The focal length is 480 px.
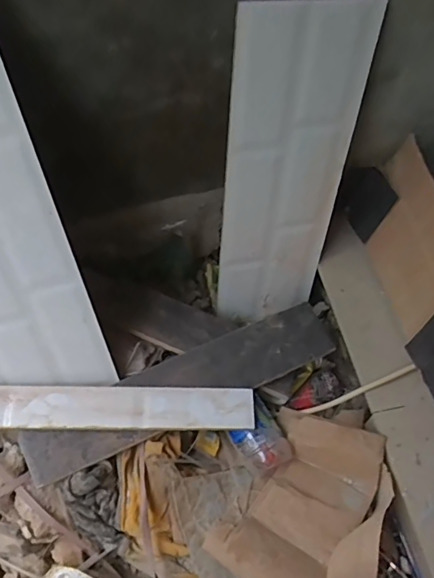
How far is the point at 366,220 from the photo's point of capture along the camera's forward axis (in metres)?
0.630

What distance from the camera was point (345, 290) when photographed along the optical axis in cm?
64.1

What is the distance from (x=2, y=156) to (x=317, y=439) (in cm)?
43.0

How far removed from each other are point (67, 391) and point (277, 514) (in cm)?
27.7

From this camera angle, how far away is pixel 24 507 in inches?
20.40

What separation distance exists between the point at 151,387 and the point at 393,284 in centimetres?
32.3

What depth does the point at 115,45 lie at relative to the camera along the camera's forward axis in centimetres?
43.3

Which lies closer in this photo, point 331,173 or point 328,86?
point 328,86

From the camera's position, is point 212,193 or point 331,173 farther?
point 212,193

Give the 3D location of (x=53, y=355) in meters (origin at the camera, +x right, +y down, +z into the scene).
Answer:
(-0.183, 0.076, 0.530)

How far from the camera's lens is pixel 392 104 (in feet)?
1.806

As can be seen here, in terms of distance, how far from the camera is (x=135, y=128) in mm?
515

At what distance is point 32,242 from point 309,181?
0.989ft

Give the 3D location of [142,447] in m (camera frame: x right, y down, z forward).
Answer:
(-0.086, 0.185, 0.540)

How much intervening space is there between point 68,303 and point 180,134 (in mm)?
214

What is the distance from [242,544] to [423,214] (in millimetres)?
409

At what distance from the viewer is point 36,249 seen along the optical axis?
46.6 cm

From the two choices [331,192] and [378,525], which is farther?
[331,192]

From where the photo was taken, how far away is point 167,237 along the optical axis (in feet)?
2.117

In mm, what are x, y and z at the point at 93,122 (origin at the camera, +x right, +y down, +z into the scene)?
(-123, -162, 498)

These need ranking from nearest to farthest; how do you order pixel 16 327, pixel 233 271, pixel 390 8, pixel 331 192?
pixel 390 8, pixel 16 327, pixel 331 192, pixel 233 271

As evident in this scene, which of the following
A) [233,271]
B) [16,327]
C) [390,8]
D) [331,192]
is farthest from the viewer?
[233,271]

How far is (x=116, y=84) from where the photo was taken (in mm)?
466
